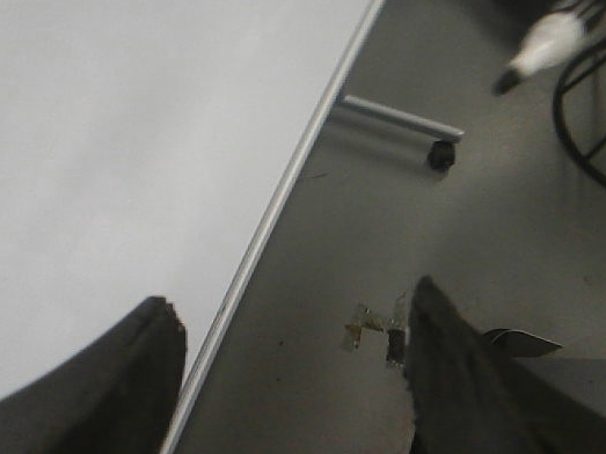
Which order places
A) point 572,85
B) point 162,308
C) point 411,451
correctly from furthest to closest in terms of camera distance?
point 572,85 > point 411,451 > point 162,308

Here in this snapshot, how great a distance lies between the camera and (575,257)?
1.142 metres

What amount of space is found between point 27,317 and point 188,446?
78.1 cm

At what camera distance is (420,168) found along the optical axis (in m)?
1.238

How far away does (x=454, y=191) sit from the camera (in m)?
1.211

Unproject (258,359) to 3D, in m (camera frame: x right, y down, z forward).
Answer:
(-0.084, 0.253, 1.094)

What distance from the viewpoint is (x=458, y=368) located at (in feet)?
0.316

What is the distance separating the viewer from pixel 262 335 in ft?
3.648

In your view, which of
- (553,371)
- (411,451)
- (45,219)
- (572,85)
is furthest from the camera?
(572,85)

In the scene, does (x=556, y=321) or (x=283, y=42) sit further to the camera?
(x=556, y=321)

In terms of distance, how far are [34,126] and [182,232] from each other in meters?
0.134

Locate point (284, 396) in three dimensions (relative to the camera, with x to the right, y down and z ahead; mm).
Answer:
(-34, 314, 1066)

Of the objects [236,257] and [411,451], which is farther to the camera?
[411,451]

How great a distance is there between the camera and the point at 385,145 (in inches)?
49.78

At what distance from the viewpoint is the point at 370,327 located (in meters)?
1.108

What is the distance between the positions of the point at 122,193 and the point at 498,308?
89.9 centimetres

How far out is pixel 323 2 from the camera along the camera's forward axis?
21.35 inches

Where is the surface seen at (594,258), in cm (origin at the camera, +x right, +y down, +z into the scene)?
(57.6, 6.2, 113.9)

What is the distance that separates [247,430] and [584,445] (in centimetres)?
104.4

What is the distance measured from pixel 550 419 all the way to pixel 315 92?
0.497 meters

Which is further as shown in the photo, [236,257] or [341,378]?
[341,378]

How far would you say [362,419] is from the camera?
3.429 feet

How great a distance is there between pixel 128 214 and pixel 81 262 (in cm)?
4.5
